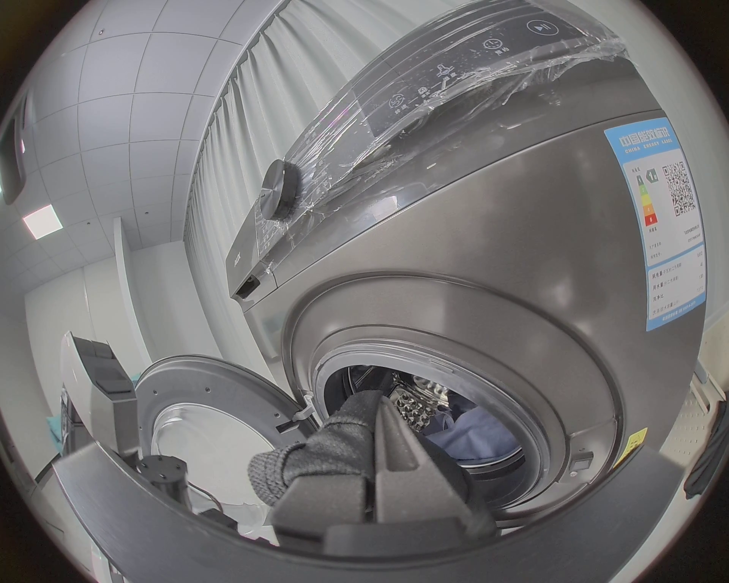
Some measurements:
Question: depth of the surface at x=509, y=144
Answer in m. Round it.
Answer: About 0.07 m from the camera.

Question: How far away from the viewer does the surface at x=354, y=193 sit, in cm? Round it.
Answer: 13 cm, roughly.

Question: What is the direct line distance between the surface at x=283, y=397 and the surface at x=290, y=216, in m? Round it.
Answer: About 0.30 m, straight-line.

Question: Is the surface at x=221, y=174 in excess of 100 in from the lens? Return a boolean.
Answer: False

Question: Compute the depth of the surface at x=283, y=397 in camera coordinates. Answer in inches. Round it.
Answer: 12 in or so.

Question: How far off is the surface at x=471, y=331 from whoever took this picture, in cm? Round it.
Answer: The camera is 12 cm from the surface at x=471, y=331.

